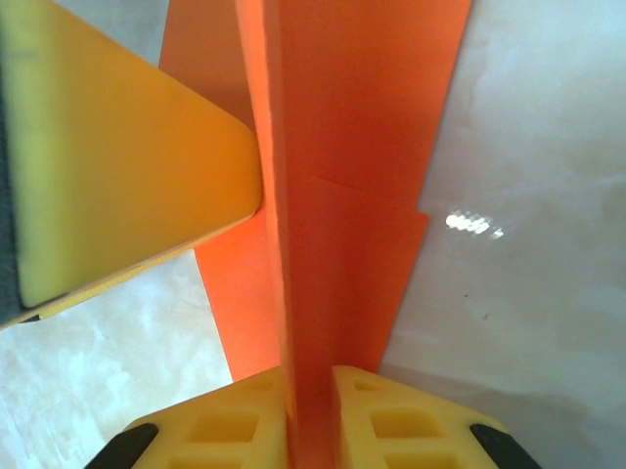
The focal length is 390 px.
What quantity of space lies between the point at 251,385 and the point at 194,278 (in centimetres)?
5.2

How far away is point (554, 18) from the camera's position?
6.9cm

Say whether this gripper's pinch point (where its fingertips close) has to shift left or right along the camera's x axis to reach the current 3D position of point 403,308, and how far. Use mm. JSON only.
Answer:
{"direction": "right", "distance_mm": 19}

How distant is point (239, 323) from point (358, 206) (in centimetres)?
5.0

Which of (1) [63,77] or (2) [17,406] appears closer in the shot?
(1) [63,77]

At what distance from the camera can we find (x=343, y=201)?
3.41 inches

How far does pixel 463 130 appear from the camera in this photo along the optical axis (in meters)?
0.08

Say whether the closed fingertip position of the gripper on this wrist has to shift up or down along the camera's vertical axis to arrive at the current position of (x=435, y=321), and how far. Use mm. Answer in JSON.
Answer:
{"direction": "up", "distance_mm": 18}

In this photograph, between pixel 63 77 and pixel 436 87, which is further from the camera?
pixel 436 87

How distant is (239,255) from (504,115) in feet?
0.24

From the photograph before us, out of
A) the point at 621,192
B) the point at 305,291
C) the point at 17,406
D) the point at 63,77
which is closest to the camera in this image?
the point at 63,77

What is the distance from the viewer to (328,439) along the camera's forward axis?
86 millimetres

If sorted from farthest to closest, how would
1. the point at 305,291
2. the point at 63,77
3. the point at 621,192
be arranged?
the point at 305,291 → the point at 621,192 → the point at 63,77

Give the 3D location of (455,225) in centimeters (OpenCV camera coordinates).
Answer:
(2.9, -0.3, 7.9)

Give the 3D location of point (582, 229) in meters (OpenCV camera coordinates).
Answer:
(0.048, -0.002, 0.068)

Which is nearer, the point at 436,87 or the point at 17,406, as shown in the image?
the point at 436,87

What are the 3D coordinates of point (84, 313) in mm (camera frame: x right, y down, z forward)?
(-93, 30, 155)

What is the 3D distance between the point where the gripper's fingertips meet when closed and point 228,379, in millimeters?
34

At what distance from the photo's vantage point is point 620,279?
2.56 inches

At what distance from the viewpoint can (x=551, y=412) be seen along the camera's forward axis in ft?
0.23

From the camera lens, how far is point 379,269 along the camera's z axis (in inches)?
3.33

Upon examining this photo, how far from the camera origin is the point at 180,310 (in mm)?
124

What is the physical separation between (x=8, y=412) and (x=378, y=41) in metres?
0.24

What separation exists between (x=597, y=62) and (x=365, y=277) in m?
0.06

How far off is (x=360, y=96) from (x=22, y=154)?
0.07 metres

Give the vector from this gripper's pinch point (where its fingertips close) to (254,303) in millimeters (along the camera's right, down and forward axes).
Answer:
(-17, -18, 12)

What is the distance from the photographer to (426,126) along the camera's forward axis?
80mm
